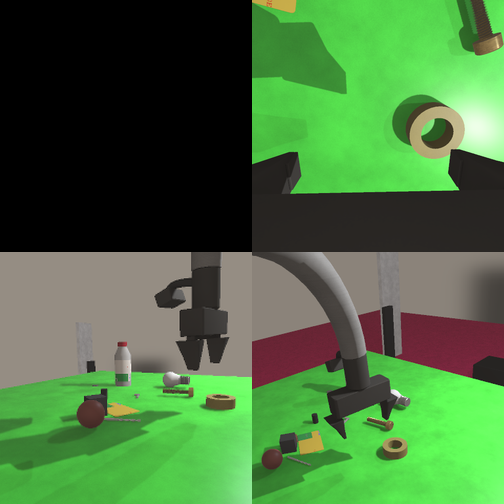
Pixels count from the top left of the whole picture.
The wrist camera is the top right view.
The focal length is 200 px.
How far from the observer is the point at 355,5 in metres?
0.17

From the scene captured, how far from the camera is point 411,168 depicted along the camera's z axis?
0.23 meters

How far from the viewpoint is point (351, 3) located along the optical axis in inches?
6.64

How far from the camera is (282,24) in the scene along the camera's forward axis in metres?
0.17

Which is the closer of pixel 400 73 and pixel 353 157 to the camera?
pixel 400 73

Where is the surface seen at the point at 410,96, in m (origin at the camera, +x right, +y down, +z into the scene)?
(0.032, -0.029, 0.198)

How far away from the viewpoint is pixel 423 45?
0.18 meters

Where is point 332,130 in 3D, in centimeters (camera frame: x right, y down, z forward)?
(-4.7, 0.5, 20.4)

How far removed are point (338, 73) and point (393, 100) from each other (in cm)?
5.9

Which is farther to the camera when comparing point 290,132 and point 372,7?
point 290,132

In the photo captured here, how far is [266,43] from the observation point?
17.4cm

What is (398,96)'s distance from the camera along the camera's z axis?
197 mm

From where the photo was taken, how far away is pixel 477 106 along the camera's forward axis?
8.14 inches

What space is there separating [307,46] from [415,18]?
10.0cm

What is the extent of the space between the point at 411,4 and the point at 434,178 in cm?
18.1

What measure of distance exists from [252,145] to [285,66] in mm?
89

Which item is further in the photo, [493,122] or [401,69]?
[493,122]
